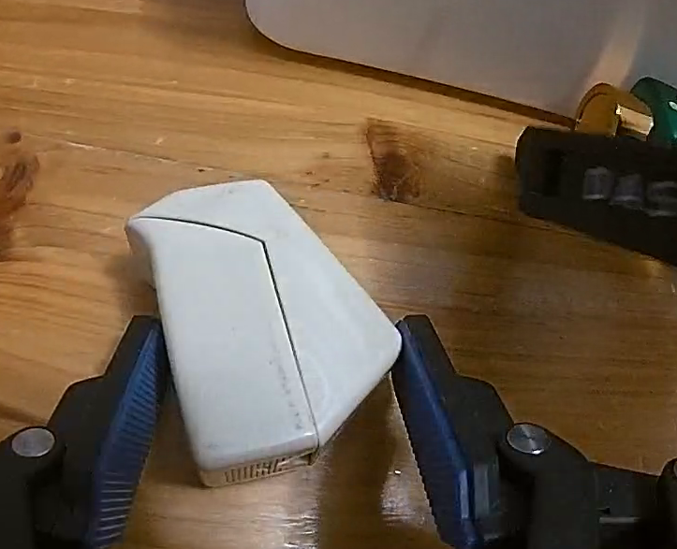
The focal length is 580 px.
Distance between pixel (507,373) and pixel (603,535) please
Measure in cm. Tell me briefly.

The distance separating pixel (507,373) and pixel (603,535) is roughly 7 cm.

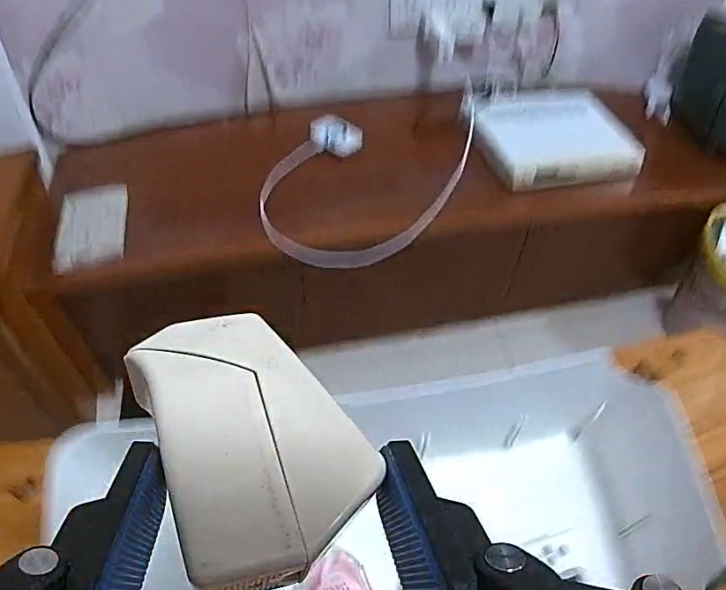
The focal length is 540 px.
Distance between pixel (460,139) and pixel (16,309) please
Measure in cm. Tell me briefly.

The distance separating pixel (460,139) and pixel (16,309) is roughly 84 cm.

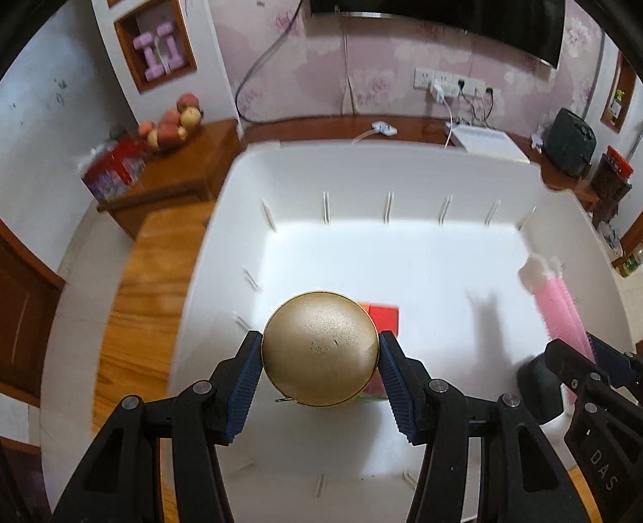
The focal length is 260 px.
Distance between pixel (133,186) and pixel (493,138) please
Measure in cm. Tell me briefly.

The distance separating pixel (133,186) and pixel (493,138) is roughly 134 cm.

